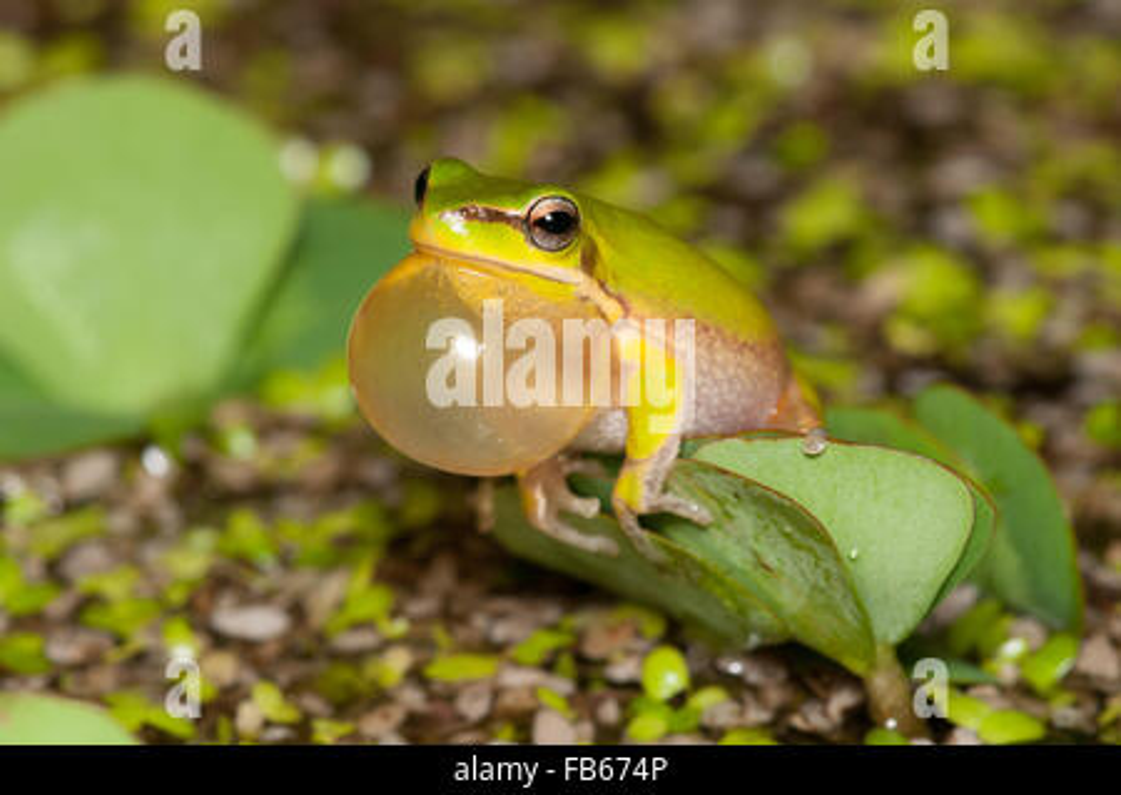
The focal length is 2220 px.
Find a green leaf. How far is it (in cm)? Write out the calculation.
Location: (721, 566)
Opposite edges: (501, 507), (860, 606)
Span in pixels = sqrt((860 - 501)**2 + (606 - 507)**2) = 372 px
Actual span ~ 1.9 cm
Depth = focal length * actual span / span in pixels = 2220 * 1.9 / 372 = 11.3 cm
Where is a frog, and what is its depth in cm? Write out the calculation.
Location: (636, 322)
Opposite edges: (452, 158), (711, 522)
Span in pixels = sqrt((711 - 452)**2 + (522 - 158)**2) = 447 px
Actual span ~ 2.3 cm
Depth = focal length * actual span / span in pixels = 2220 * 2.3 / 447 = 11.4 cm
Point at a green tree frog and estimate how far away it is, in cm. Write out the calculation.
Location: (549, 295)
Opposite edges: (369, 295), (818, 419)
Span in pixels = sqrt((818 - 369)**2 + (419 - 295)**2) = 466 px
Actual span ~ 2.4 cm
Depth = focal length * actual span / span in pixels = 2220 * 2.4 / 466 = 11.4 cm
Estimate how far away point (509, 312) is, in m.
0.11
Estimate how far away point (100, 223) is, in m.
0.15
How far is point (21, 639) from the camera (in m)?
0.14
